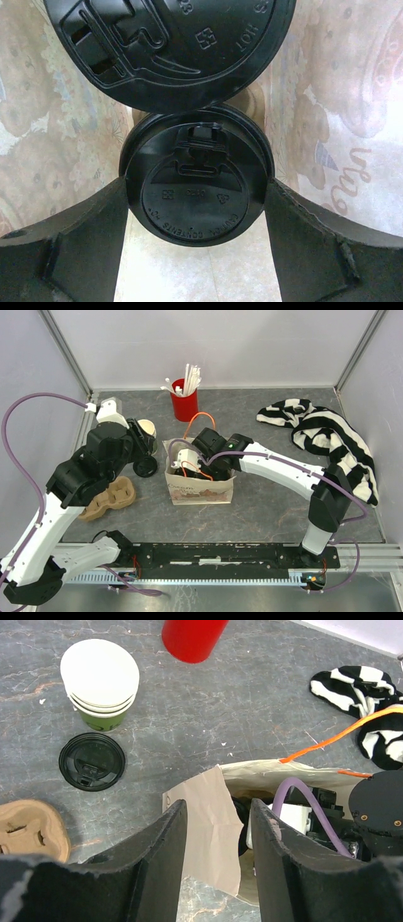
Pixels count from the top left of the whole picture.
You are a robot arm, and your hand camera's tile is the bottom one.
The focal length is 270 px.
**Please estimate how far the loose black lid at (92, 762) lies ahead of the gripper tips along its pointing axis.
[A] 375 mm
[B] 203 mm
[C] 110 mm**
B

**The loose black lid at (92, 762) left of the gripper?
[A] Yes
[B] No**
A

